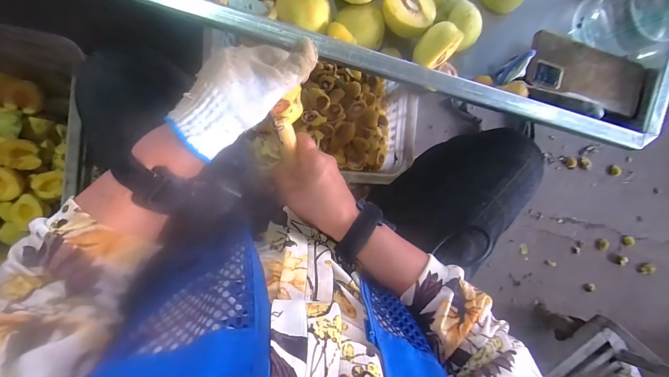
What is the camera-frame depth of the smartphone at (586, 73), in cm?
37.0
